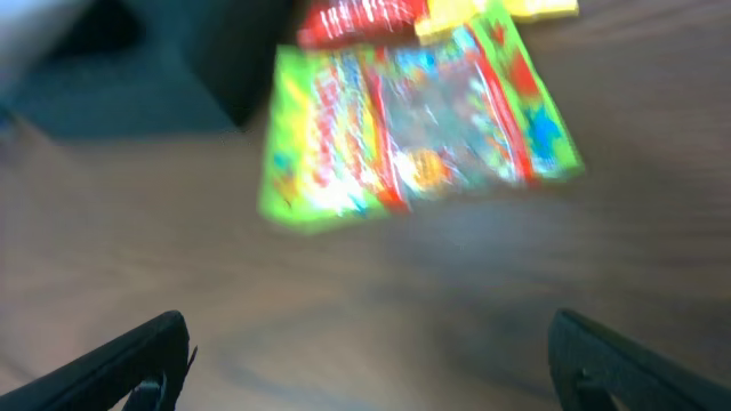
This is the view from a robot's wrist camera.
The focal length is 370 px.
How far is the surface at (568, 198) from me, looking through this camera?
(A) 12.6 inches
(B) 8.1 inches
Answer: B
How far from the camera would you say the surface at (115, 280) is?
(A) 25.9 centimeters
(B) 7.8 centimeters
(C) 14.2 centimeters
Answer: A
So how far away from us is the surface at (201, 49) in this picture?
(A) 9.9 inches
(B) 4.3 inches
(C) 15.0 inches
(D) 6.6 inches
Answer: A
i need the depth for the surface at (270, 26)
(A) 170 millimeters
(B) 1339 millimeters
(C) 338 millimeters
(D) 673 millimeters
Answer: C
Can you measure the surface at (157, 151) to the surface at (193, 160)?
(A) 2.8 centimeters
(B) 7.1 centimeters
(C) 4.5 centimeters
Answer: C
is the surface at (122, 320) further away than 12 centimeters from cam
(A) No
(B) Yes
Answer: B
